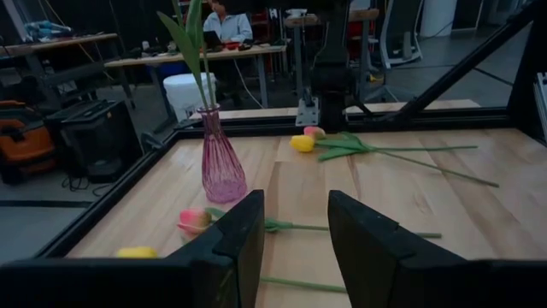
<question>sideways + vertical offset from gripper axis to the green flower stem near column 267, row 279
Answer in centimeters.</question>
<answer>left 2.0 cm and down 17.3 cm</answer>
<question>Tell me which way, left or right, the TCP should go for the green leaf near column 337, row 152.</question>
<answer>right</answer>
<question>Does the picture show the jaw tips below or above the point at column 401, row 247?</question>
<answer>above</answer>
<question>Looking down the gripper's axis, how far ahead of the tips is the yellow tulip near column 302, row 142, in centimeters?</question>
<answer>approximately 41.8 cm</answer>
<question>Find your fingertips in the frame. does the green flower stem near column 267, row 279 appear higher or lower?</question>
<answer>lower</answer>
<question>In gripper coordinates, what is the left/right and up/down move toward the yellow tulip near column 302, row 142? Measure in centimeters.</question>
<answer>right 4.2 cm and down 10.2 cm</answer>
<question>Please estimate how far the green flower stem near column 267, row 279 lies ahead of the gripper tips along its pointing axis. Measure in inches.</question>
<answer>approximately 5.5 in</answer>
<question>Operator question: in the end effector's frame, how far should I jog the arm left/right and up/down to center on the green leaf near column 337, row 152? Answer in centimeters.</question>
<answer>right 10.5 cm and down 11.7 cm</answer>
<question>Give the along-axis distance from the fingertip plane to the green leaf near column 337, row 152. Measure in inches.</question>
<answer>approximately 15.7 in</answer>
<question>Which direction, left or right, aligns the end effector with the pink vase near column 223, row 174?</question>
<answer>left</answer>
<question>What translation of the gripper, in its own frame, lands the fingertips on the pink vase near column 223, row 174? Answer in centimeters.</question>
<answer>left 8.9 cm, down 11.4 cm and forward 28.7 cm</answer>
